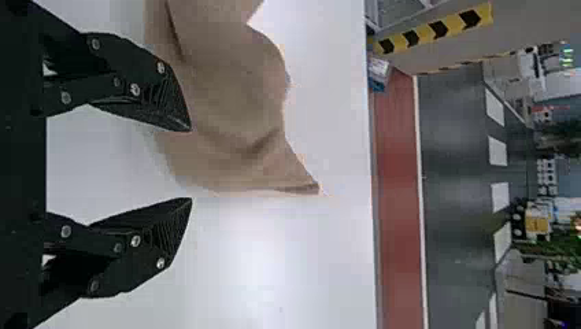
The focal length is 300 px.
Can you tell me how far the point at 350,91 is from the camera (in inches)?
22.19

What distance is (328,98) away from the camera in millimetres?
510

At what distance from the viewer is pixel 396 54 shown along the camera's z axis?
7.874 feet

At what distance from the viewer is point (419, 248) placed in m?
2.856

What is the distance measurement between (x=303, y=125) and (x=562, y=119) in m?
15.086

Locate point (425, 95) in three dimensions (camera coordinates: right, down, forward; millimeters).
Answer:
(1408, -734, 3199)

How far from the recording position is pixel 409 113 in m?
2.841

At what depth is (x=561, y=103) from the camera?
37.190ft

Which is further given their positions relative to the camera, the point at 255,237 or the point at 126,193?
the point at 255,237

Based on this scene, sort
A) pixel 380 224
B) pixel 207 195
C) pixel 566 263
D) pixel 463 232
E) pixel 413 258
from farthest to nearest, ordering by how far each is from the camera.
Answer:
pixel 566 263, pixel 463 232, pixel 413 258, pixel 380 224, pixel 207 195

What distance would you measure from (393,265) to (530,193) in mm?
11242

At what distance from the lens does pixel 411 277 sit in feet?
8.767

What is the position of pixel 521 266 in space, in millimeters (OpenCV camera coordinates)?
(5454, 2491, 7101)

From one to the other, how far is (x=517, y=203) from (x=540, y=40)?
26.260 feet

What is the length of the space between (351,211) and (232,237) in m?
0.258

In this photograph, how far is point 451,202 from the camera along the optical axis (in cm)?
371.4

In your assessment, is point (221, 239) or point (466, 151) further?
point (466, 151)

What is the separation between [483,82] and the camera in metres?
5.668

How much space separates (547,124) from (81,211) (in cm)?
1534.2

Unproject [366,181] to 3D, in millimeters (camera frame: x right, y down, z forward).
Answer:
(142, 36, 591)

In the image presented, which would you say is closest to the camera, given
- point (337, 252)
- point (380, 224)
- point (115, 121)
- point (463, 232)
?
point (115, 121)

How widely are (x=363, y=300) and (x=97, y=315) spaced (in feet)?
1.453

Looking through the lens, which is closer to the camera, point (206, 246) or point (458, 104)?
point (206, 246)
